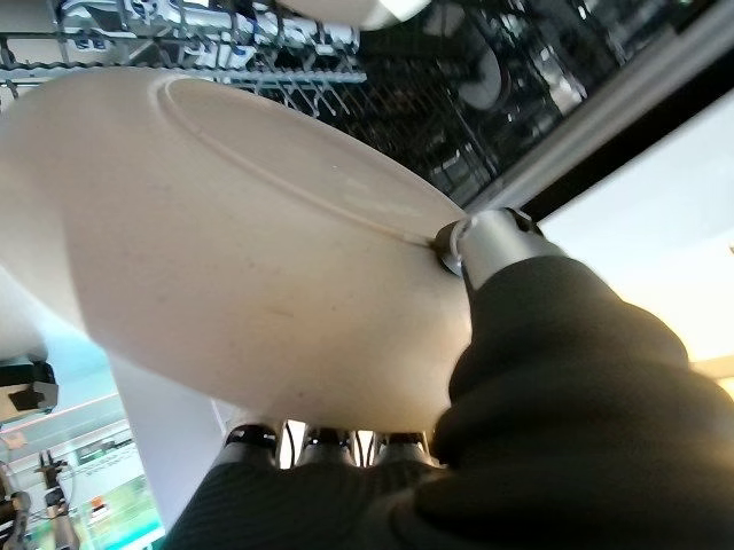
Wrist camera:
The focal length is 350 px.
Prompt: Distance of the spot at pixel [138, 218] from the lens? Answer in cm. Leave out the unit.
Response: 8.0

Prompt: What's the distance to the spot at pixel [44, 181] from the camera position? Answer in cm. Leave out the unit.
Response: 8.2

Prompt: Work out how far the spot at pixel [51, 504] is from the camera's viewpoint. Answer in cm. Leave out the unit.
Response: 122.4

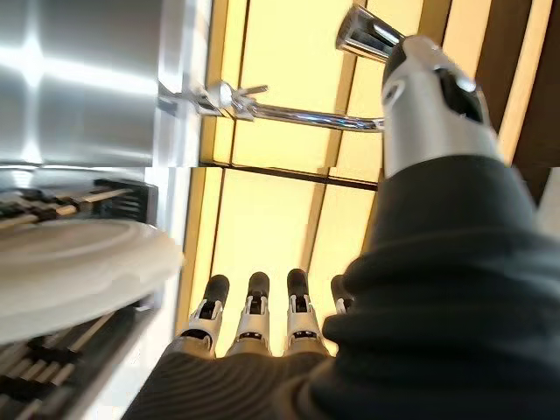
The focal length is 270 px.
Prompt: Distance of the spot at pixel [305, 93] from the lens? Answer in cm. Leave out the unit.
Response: 55.3

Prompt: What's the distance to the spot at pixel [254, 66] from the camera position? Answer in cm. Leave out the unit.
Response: 54.2

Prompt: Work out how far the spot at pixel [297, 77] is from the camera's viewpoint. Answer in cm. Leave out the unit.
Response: 54.6

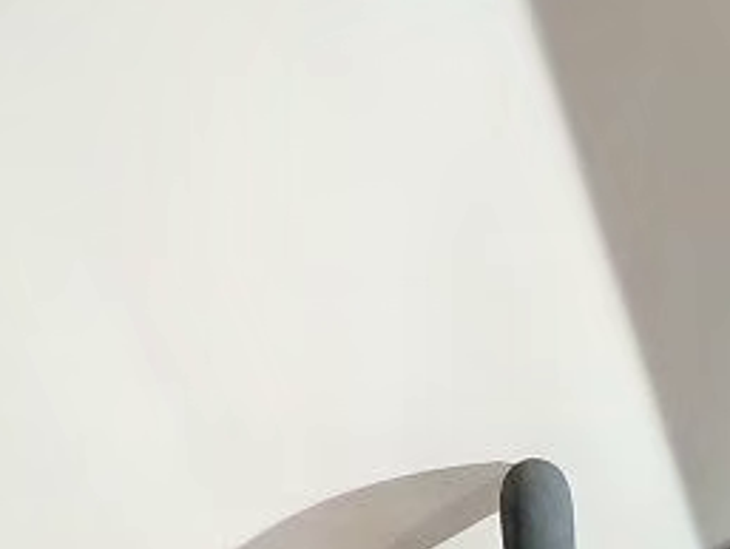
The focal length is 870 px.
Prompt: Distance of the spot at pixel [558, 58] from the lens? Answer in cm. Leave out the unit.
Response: 15.3

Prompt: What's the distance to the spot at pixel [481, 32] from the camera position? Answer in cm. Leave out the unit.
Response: 15.8

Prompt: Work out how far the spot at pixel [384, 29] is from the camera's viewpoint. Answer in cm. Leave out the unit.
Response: 16.4

